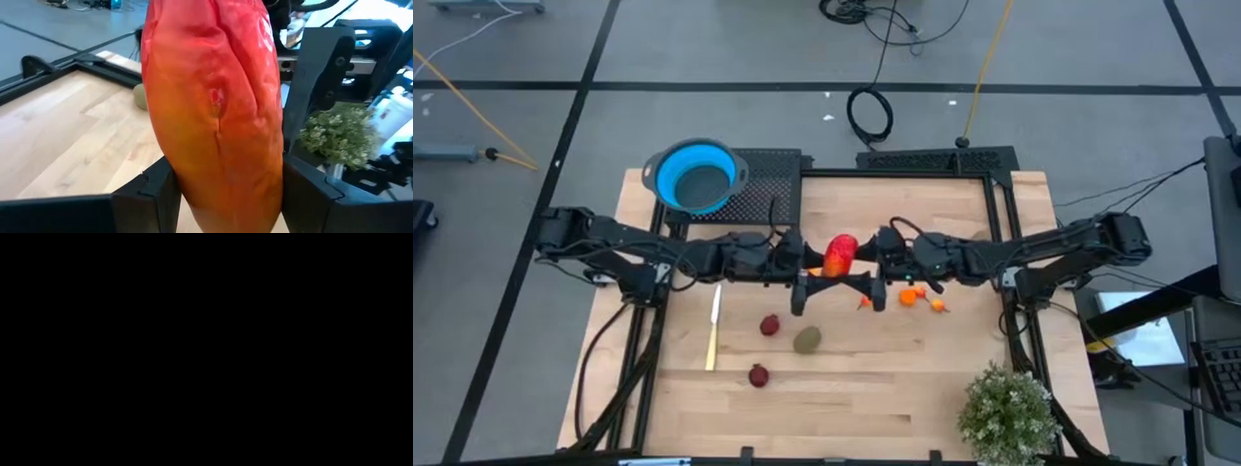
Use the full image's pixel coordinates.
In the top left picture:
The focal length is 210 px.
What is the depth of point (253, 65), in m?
0.069
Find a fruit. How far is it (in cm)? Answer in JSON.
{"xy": [213, 110], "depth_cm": 6.8}
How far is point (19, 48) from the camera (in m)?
2.133
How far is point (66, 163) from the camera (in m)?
0.335
